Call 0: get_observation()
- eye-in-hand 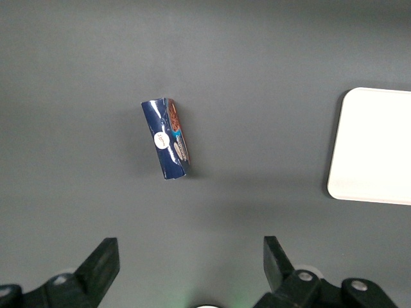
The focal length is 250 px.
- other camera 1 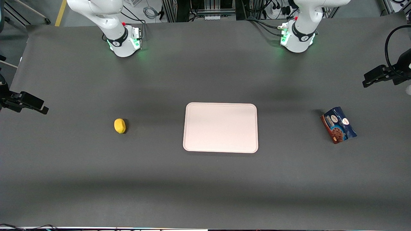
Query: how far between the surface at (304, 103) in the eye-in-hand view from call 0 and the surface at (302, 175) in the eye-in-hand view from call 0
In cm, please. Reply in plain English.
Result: Straight-line distance, the surface at (304, 103) in the eye-in-hand view from call 0 to the surface at (302, 175) in the eye-in-hand view from call 0: 15.6 cm.
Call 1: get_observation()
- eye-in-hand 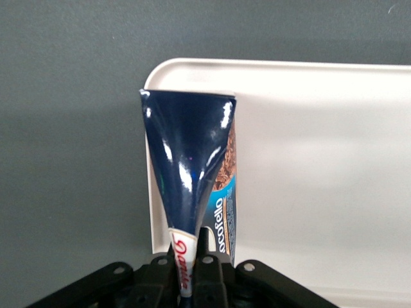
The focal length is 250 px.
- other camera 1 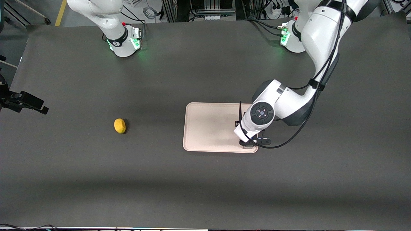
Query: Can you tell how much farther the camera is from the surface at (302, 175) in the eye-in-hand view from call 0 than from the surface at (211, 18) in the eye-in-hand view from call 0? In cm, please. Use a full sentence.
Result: Measured from the camera, the surface at (302, 175) in the eye-in-hand view from call 0 sits behind the surface at (211, 18) in the eye-in-hand view from call 0 by 8.6 cm.
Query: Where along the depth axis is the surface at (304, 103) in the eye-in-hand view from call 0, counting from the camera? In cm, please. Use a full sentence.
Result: By my estimate, the surface at (304, 103) in the eye-in-hand view from call 0 is 49.8 cm from the camera.
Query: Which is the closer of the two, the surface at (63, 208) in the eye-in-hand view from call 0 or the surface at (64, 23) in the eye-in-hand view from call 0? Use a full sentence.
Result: The surface at (63, 208) in the eye-in-hand view from call 0 and the surface at (64, 23) in the eye-in-hand view from call 0 differ in depth, and the closer of them is the surface at (64, 23) in the eye-in-hand view from call 0.
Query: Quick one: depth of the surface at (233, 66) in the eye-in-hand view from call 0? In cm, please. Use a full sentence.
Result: The camera is separated from the surface at (233, 66) in the eye-in-hand view from call 0 by 47.9 cm.
